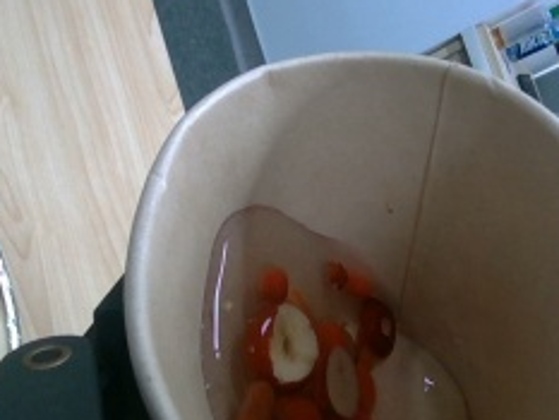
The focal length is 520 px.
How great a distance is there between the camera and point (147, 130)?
471 millimetres

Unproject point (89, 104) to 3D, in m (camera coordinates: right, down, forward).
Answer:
(-0.151, -0.084, 0.431)

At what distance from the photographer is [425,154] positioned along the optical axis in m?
0.109

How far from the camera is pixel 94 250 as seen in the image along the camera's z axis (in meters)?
0.390

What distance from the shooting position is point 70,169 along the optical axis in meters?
0.398

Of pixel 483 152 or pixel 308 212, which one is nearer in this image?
pixel 483 152

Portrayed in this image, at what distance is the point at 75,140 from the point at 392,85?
1.177 feet

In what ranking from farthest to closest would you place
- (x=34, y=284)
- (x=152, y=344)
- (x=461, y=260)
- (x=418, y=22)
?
(x=418, y=22), (x=34, y=284), (x=461, y=260), (x=152, y=344)

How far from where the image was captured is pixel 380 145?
4.38 inches

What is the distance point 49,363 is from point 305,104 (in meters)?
0.061

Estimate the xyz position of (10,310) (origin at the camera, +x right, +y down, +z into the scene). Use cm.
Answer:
(-10.1, 3.8, 20.4)

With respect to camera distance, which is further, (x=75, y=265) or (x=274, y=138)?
(x=75, y=265)

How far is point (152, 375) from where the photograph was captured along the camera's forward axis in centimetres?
6.6

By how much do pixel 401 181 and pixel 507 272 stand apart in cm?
3.1

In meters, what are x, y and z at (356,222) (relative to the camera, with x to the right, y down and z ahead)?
(0.019, 0.003, 0.130)

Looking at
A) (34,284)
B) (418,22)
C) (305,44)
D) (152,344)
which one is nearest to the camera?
(152,344)

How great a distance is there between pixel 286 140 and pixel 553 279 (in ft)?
0.183

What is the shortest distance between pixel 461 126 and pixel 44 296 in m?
0.323

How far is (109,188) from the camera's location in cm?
41.8

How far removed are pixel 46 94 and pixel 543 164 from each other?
393 mm

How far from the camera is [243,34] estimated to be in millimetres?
1746

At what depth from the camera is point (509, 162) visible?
0.300 feet

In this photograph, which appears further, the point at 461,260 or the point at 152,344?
the point at 461,260
